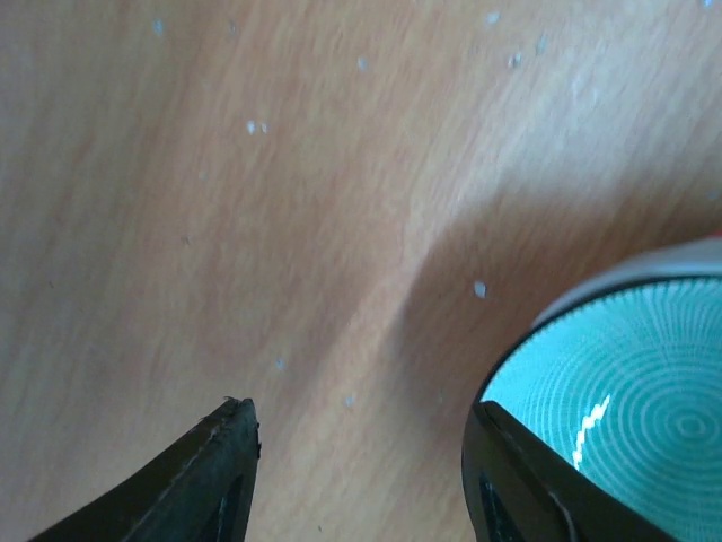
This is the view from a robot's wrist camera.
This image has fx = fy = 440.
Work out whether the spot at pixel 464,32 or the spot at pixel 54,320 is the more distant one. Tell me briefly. The spot at pixel 54,320, I'd say.
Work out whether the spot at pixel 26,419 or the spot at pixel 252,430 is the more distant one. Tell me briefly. The spot at pixel 26,419, I'd say.
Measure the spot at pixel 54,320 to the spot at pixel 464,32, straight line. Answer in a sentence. My estimate is 6.5 inches.
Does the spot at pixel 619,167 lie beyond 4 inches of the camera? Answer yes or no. Yes
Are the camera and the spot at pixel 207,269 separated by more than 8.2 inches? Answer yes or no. No
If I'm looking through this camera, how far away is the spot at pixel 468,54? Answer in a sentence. It's about 5.2 inches away.
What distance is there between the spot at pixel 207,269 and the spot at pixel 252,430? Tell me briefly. roughly 2.7 inches
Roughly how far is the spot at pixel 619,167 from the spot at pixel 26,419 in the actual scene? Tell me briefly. Around 9.1 inches, point to point.
